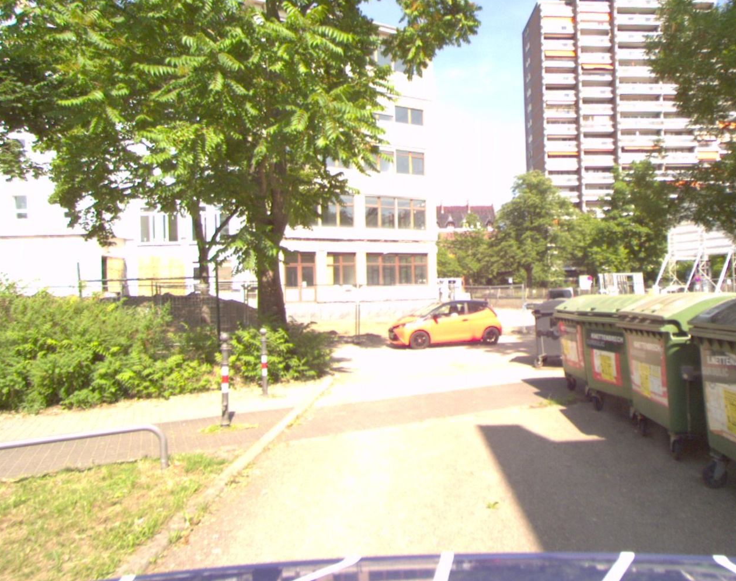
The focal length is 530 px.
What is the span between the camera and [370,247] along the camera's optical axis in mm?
38789

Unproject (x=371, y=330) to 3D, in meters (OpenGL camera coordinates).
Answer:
(0.41, -1.83, -24.71)

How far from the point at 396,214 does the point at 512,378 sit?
99.7ft

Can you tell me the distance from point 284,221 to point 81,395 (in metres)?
3.93

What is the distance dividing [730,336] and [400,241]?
36.6 m

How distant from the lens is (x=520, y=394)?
8449 mm

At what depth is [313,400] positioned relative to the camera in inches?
343

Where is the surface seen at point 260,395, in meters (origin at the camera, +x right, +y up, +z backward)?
(-1.62, -1.69, -8.97)

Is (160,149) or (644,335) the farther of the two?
(160,149)

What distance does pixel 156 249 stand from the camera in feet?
139

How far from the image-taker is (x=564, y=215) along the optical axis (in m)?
49.4

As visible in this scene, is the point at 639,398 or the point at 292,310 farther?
the point at 292,310

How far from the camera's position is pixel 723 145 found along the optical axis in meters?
13.8

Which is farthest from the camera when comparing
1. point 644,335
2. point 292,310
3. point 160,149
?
point 292,310

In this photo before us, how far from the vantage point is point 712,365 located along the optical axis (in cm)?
346

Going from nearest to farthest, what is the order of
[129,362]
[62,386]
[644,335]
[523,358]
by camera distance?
[644,335] < [62,386] < [129,362] < [523,358]

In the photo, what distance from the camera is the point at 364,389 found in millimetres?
9788

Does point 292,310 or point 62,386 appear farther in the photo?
point 292,310

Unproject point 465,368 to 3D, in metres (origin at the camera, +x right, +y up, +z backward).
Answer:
(2.34, -1.79, -11.95)

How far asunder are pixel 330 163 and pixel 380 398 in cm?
400

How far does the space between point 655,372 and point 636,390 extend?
61cm

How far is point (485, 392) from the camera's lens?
28.7 feet

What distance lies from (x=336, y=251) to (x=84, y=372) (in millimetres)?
29763
